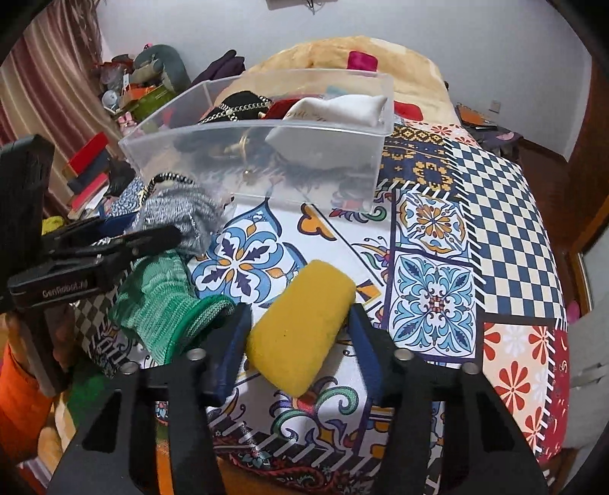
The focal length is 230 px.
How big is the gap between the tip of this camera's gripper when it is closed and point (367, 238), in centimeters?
7.3

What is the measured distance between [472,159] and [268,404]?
30.1 cm

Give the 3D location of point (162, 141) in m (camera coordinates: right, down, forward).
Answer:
(-0.116, -0.096, 0.162)

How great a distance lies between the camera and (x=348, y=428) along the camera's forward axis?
3.71 inches

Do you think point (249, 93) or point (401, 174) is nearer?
point (401, 174)

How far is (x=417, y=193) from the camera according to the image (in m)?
0.18

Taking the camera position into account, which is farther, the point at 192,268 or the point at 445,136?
the point at 445,136

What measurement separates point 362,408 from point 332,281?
0.230 feet

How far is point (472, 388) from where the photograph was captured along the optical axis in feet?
0.17

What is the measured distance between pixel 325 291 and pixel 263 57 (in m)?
1.67

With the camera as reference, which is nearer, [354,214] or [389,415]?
[389,415]

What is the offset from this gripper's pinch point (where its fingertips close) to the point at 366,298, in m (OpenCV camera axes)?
(0.040, -0.009, 0.006)

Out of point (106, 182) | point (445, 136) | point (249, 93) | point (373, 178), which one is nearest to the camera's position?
point (373, 178)

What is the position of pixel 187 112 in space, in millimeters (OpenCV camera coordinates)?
(-145, -184, 245)

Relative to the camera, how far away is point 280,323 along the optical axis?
0.10 m

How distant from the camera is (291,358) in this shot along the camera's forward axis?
3.63 inches

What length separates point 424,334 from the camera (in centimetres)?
11.8

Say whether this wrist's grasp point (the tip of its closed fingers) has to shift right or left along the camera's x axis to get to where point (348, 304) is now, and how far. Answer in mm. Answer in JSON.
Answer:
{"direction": "right", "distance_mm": 24}

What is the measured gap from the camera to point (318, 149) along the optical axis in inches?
5.28

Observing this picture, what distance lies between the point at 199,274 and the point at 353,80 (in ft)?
0.83

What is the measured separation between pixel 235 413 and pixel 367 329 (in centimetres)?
8.7

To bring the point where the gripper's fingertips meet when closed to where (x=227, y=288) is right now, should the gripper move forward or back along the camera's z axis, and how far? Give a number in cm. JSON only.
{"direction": "forward", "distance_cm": 2.3}

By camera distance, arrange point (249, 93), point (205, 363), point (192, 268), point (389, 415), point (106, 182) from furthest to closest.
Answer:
point (106, 182), point (249, 93), point (192, 268), point (389, 415), point (205, 363)

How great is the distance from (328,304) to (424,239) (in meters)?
0.10

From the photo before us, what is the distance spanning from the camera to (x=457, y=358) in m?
0.11

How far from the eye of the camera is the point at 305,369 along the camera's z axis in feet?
0.30

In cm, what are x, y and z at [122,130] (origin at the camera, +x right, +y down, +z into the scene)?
(-85.1, -59.5, 79.0)
